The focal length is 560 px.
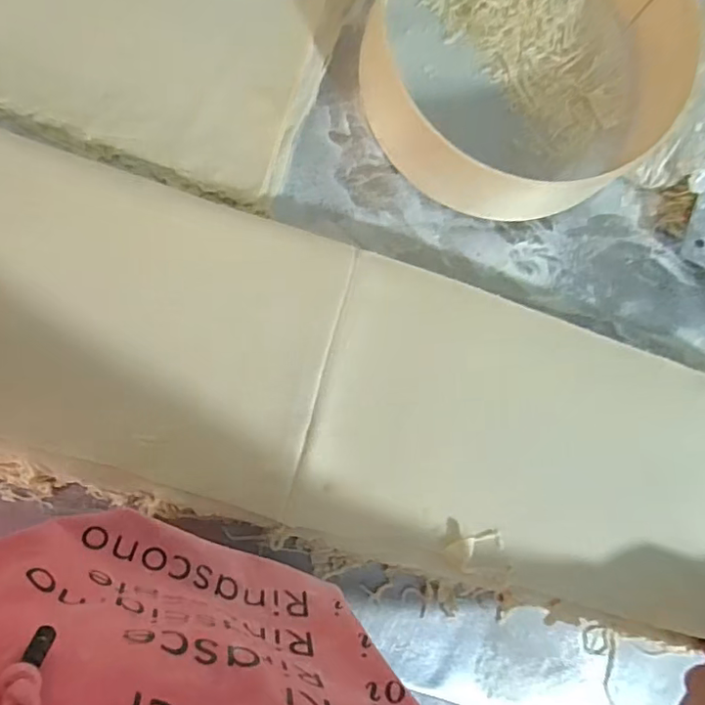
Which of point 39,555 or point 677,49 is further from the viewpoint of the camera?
point 677,49

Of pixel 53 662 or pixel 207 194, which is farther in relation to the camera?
pixel 207 194

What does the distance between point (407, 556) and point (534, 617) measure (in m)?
0.160

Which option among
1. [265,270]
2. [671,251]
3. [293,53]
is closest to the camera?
[265,270]

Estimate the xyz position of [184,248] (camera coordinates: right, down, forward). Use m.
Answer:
(-0.145, -0.085, 0.462)

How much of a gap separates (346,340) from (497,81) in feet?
1.017

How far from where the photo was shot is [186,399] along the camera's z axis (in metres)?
0.447

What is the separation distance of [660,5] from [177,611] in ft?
2.257

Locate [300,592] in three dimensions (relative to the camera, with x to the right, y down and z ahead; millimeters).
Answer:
(-36, 156, 344)

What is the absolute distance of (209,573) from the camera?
12.90 inches

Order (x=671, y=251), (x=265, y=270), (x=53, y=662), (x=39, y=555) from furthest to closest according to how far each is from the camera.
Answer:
(x=671, y=251)
(x=265, y=270)
(x=39, y=555)
(x=53, y=662)

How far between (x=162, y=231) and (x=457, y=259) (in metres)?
0.294

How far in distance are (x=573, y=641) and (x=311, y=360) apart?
1.267ft

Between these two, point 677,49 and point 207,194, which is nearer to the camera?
point 207,194

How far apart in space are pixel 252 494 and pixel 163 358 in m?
0.136

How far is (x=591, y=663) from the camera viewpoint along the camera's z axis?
1.879 feet

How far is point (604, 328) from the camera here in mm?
643

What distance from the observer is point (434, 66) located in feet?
1.964

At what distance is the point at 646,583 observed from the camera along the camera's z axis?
55.5cm

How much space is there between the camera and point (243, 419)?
0.461 meters

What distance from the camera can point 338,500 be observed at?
18.91 inches

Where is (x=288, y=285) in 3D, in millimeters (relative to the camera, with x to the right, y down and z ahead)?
(-61, -56, 489)

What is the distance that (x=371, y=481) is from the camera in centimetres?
49.4
